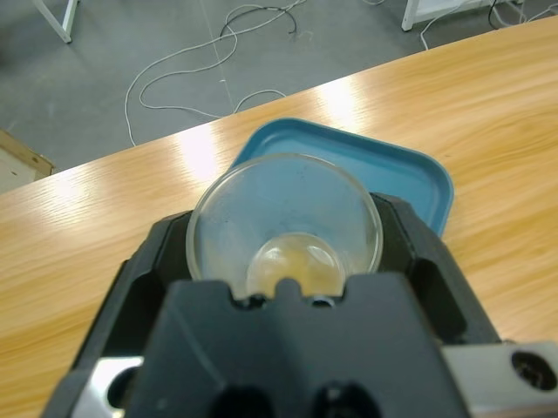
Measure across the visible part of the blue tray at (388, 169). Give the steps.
Physical size ≈ 16.9 cm
Edges: (252, 134), (452, 201)
Size in pixels = √((452 - 252)² + (201 - 134)²) = 211 px
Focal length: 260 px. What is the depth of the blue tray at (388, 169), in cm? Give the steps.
Depth = focal length · physical size / size in pixels = 260 · 16.9 / 211 = 20.8 cm
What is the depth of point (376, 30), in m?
1.45
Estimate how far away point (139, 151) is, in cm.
26.1
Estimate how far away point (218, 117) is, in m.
1.36
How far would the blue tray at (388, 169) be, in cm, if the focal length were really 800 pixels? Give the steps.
Depth = focal length · physical size / size in pixels = 800 · 16.9 / 211 = 64.1 cm
